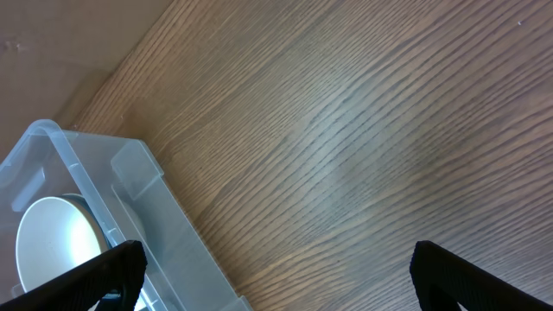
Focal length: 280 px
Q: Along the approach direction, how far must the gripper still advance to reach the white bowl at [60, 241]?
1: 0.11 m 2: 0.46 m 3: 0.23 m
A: 3
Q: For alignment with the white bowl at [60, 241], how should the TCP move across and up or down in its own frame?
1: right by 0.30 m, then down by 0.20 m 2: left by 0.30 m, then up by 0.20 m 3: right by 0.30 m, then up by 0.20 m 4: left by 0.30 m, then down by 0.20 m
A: 4
